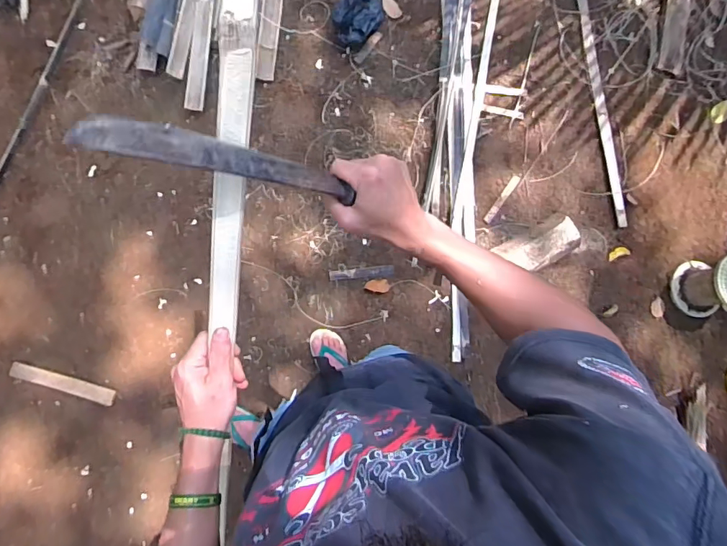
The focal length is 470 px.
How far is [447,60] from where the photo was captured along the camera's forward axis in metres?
1.633

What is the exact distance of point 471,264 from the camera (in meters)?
0.509

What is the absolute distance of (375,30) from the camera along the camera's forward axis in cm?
164.5

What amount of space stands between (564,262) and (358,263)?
70.8 centimetres

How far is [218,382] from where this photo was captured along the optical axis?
520 millimetres

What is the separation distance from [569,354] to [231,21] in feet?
1.312

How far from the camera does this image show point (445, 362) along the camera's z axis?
153.1 cm

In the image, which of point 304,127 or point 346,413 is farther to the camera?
point 304,127

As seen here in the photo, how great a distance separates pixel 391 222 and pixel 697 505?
35.2 cm

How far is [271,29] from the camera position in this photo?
161.7 cm

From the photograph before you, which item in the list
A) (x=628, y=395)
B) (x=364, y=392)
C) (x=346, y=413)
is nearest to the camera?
(x=628, y=395)

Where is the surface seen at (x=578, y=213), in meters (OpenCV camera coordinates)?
(0.741, -0.205, 1.630)

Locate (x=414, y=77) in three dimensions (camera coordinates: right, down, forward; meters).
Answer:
(0.177, -0.682, 1.648)

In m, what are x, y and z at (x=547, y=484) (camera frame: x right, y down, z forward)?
(0.101, 0.117, 0.261)

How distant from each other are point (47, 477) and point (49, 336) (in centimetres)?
42.4

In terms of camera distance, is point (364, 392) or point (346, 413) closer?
point (346, 413)

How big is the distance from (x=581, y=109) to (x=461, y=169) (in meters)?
0.514

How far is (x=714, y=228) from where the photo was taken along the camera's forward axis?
5.291ft

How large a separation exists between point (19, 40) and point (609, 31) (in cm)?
206.0

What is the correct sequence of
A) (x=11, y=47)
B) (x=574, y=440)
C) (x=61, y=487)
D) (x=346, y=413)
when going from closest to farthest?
(x=574, y=440) < (x=346, y=413) < (x=61, y=487) < (x=11, y=47)

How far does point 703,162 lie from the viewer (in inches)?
65.93

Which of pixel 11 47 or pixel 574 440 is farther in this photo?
pixel 11 47

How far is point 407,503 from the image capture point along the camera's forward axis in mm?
292
